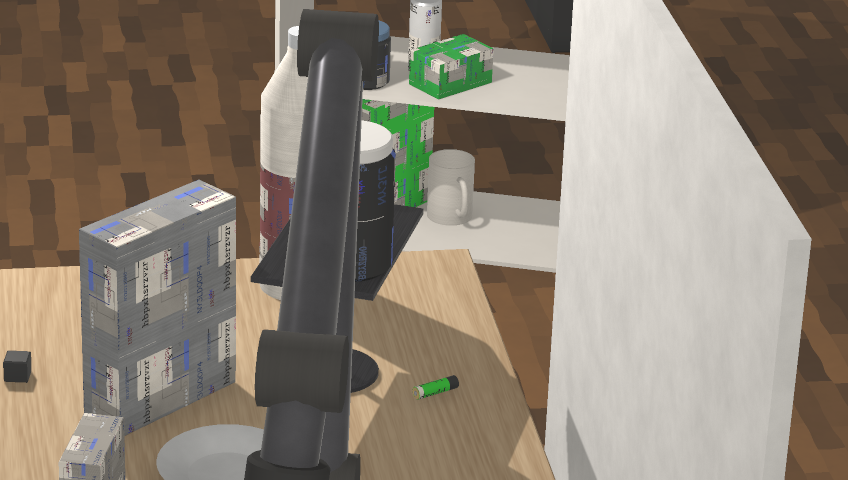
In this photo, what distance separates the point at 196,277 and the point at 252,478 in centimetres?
73.3

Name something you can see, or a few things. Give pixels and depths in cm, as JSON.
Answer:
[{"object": "block", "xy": [17, 366], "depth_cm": 282.4}, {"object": "box", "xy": [159, 304], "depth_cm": 271.7}]

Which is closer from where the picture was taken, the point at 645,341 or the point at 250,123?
the point at 645,341

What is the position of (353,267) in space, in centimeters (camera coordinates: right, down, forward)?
(-6.3, 2.5, 239.1)

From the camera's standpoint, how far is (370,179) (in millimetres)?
2666

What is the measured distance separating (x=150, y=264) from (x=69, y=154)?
2.239m

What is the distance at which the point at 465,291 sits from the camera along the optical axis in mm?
3049

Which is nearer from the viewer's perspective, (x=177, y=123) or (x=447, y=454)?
(x=447, y=454)

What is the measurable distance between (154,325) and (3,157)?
7.257 ft

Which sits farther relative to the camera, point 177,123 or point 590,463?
point 177,123

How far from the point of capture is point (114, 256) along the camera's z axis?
2647mm

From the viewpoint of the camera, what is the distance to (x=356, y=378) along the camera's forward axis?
2851 millimetres

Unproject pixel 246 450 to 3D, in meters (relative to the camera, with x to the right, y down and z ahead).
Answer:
(-0.180, 0.213, 2.717)

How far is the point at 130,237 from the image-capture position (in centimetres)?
266.0

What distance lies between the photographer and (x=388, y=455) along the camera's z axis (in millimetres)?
2730

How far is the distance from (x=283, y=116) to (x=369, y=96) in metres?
1.553

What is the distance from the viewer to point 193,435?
2.721m

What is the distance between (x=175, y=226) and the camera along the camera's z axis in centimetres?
269.5
